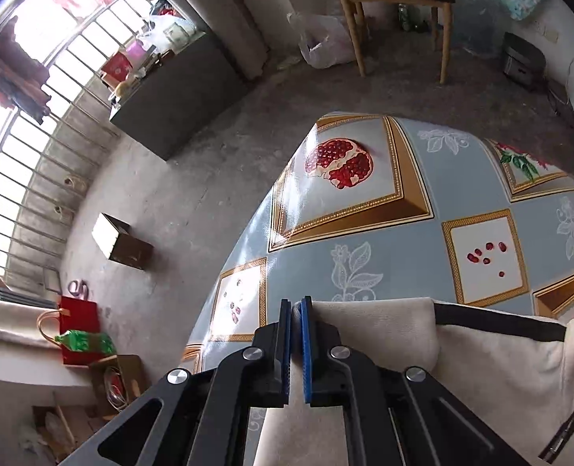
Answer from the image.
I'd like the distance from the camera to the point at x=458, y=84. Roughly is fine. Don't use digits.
sixty-nine centimetres
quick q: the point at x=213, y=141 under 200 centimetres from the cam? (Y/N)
Y
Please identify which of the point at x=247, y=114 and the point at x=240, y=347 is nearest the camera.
the point at x=240, y=347
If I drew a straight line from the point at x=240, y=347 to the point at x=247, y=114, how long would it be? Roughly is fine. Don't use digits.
one hundred four centimetres
